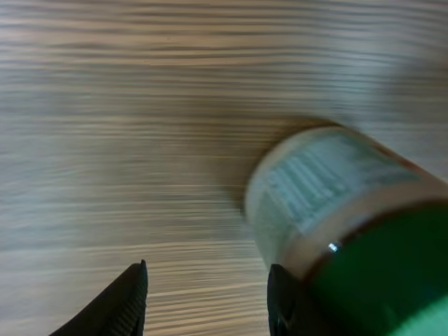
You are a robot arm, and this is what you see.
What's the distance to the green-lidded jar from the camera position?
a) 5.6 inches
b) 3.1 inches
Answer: b
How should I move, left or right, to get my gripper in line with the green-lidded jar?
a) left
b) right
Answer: b
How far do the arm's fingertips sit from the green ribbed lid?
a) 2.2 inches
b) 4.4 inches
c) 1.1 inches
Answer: a
